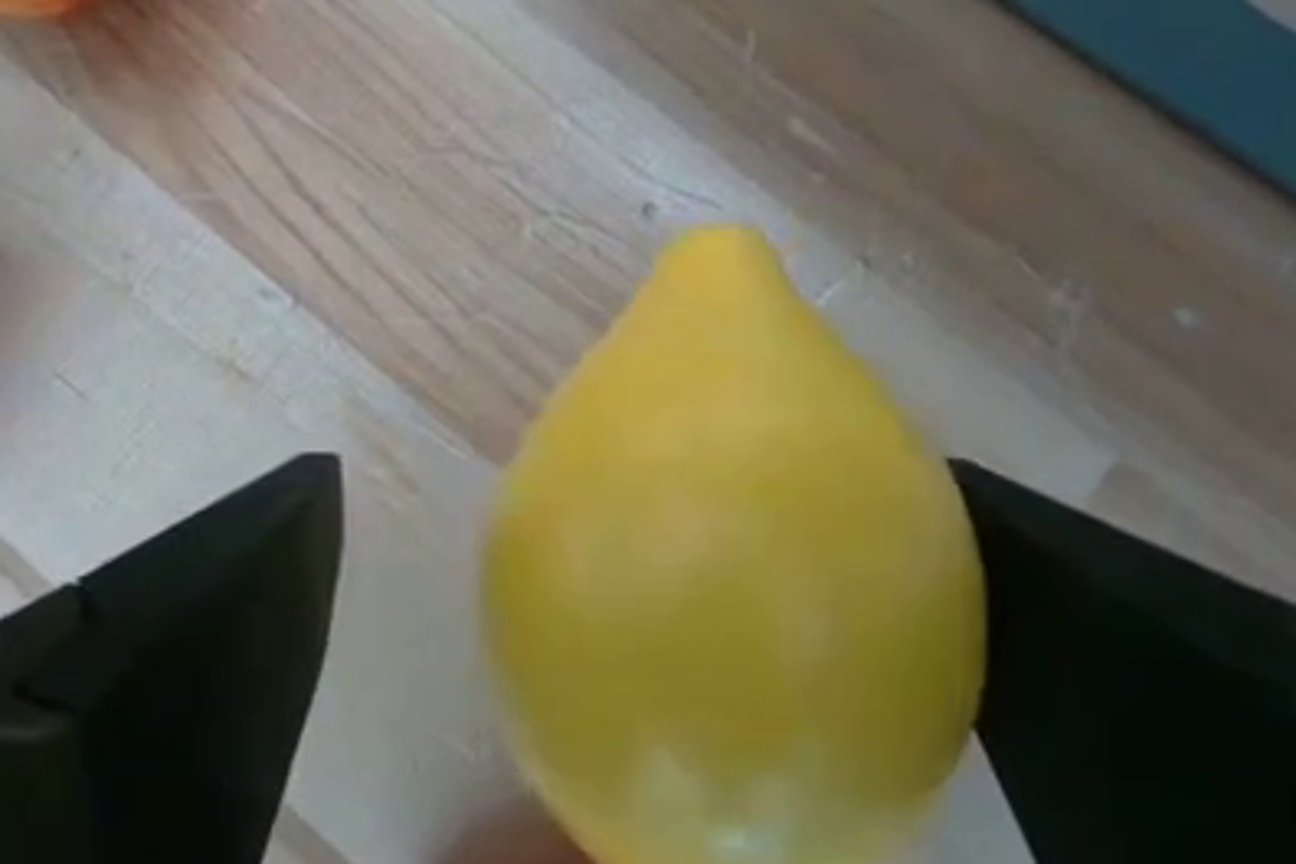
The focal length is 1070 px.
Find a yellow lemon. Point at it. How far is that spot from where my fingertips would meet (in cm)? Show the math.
Where the fingertips would meet: at (634, 497), depth ≈ 10.9 cm
Yellow lemon: at (731, 548), depth ≈ 8.0 cm
Forward = object depth − fingertip depth = 8.0 − 10.9 = -2.9 cm
Right of the fingertips ≈ 0.4 cm
Down from the fingertips ≈ -0.1 cm
Straight-line distance = √(forward² + right² + down²) = √((-2.9)² + 0.4² + (-0.1)²) = 2.9 cm
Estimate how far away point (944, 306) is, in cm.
11.8
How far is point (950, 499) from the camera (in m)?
0.089
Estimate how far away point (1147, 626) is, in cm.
6.9
